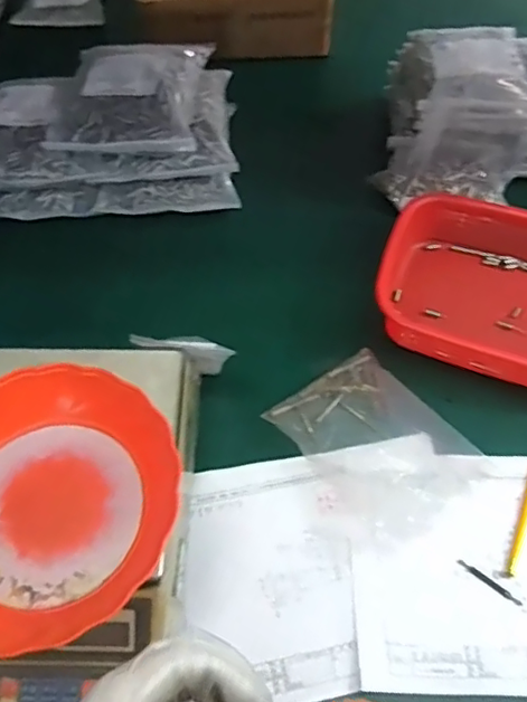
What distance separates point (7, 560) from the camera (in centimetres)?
48.3

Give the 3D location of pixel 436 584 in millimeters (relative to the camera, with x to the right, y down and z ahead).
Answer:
(156, 209, 587)

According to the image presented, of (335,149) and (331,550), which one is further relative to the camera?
(335,149)

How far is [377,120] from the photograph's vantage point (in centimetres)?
97.4

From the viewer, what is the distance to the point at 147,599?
50.2cm

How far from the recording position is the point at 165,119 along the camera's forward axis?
73.7cm

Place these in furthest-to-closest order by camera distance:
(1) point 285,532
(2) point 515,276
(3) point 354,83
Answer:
(3) point 354,83, (2) point 515,276, (1) point 285,532

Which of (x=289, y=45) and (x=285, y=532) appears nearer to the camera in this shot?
(x=285, y=532)

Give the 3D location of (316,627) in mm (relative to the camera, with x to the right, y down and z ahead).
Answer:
(46, 240, 570)

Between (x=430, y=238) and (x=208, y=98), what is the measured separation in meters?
0.335

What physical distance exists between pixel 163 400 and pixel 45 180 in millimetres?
379

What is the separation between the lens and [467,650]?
0.559 meters

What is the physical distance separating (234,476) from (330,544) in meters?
0.111

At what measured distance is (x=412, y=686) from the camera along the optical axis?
54.0cm

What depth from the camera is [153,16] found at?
2.742 ft

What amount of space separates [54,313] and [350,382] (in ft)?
1.338

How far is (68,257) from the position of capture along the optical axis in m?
0.825

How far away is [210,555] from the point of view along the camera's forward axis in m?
0.593

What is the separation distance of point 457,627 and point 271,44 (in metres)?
0.813

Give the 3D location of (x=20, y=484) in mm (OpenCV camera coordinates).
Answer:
(-195, 107, 514)

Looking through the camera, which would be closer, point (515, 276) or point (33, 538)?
point (33, 538)

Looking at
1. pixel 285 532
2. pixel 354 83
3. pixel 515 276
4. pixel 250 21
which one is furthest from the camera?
pixel 354 83

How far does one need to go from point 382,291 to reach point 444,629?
33.3 centimetres
